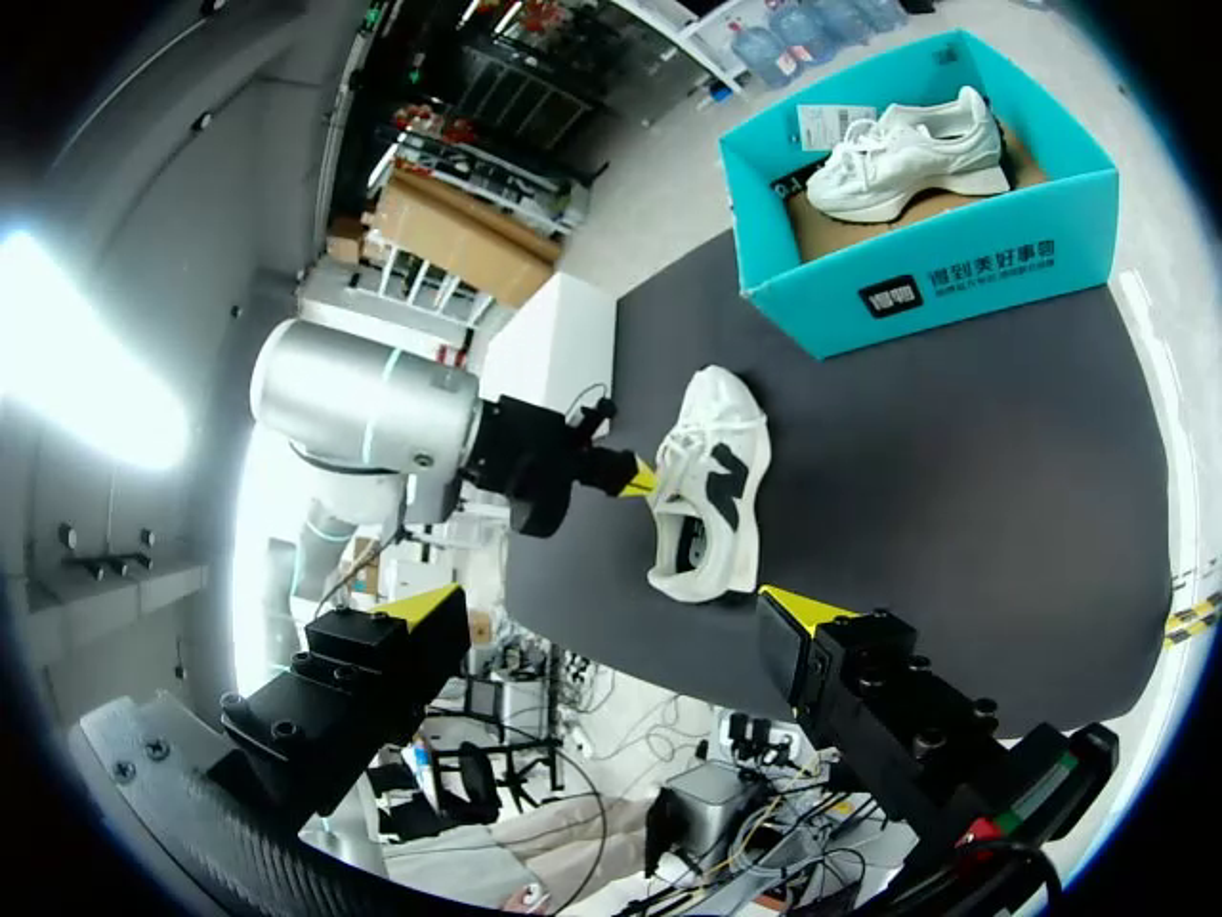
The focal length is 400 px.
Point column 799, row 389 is 0.0cm above the table.
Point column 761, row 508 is 0.0cm above the table.
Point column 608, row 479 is 18.8cm above the table.
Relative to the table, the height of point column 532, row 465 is 27.6cm.
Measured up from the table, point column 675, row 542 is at 7.2cm.
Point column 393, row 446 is 38.6cm above the table.
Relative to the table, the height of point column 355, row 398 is 42.4cm.
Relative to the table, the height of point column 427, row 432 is 36.4cm.
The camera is 41.4cm above the table.
